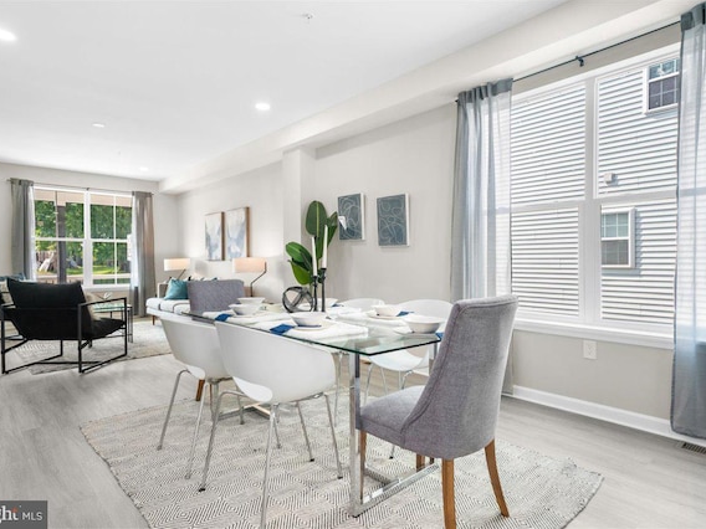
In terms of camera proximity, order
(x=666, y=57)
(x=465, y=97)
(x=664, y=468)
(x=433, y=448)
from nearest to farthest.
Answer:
1. (x=433, y=448)
2. (x=664, y=468)
3. (x=666, y=57)
4. (x=465, y=97)

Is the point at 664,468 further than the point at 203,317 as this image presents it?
No

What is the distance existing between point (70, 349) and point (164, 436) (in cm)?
339

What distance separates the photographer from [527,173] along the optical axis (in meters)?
3.37

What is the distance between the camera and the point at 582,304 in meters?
3.03

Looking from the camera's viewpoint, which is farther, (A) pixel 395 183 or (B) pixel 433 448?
(A) pixel 395 183

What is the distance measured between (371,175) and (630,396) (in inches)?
116

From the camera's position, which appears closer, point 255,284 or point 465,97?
point 465,97

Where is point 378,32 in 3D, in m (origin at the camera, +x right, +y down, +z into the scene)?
(0.18, -1.61, 3.00)

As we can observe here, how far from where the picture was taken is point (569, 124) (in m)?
3.12

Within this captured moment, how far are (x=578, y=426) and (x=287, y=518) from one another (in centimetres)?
192

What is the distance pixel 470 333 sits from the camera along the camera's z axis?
4.75ft

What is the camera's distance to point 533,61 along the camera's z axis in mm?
2985

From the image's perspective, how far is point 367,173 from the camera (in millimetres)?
4528

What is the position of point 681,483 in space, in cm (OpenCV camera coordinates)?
(154, 102, 200)

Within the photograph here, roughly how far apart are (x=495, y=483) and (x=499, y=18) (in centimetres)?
273

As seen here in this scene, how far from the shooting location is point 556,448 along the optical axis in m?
2.40

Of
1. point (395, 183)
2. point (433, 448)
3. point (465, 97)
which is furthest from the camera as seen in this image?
point (395, 183)

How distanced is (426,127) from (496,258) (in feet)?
4.70

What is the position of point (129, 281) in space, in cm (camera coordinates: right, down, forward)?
(-415, 31, 813)

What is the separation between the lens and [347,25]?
2.90 meters

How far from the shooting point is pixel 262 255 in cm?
640

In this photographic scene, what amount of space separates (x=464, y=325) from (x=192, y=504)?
1.43 meters
